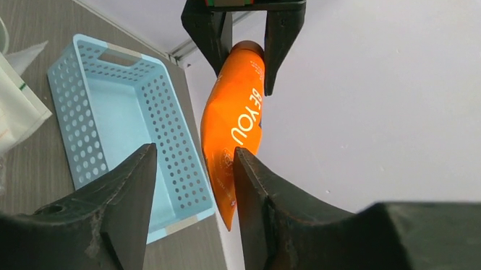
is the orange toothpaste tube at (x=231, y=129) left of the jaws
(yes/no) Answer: no
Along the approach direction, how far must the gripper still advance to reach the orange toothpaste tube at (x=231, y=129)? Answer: about 0.010 m
